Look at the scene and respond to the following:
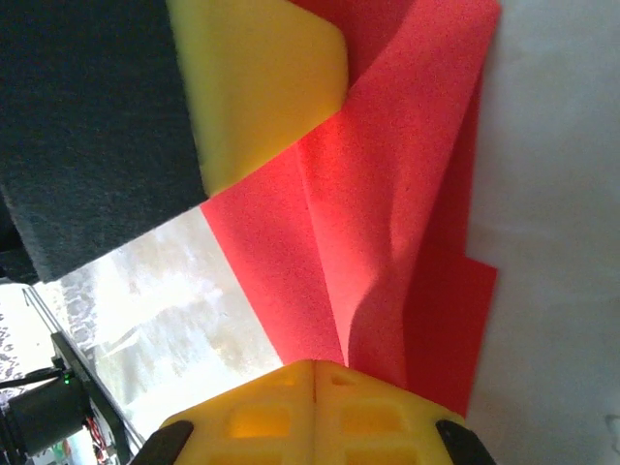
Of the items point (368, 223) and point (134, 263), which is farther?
point (134, 263)

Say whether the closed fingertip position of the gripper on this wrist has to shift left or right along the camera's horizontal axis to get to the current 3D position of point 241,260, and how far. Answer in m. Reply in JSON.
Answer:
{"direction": "left", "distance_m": 0.024}

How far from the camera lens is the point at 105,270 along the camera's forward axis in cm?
25.5

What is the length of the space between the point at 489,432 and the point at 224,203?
0.097 m

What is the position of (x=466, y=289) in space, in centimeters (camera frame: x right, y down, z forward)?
(3.1, 1.0, 7.6)

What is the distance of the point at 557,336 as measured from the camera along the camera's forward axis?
6.7cm

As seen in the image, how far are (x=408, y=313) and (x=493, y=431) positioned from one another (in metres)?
0.030

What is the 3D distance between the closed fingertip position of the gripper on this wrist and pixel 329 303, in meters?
0.021

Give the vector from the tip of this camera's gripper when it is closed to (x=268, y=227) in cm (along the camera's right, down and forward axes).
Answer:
(-1.3, -3.8, 2.1)

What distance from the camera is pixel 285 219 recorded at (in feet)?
0.356

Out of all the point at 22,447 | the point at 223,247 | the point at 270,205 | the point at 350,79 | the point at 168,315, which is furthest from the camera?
the point at 22,447

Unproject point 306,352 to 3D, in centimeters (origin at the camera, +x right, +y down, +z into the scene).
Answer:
(-0.1, 3.5, 11.6)

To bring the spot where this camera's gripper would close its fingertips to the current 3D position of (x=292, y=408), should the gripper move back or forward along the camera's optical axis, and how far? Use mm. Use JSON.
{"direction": "back", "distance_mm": 25}

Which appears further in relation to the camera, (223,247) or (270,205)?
(223,247)

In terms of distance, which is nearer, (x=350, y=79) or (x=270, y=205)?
(x=350, y=79)

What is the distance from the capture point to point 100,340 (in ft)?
1.052

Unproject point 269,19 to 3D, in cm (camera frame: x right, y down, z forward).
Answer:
(-0.7, -3.5, 6.1)

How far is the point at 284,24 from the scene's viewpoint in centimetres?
6.3

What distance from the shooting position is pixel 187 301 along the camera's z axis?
0.568ft

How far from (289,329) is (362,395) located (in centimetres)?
4.9

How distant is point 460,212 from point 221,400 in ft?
0.189

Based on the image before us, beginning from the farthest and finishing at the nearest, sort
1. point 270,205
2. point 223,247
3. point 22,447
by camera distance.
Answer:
point 22,447, point 223,247, point 270,205

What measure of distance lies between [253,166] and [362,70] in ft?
0.108

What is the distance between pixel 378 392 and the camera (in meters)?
0.073

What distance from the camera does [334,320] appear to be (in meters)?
0.105

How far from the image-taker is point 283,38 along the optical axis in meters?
0.064
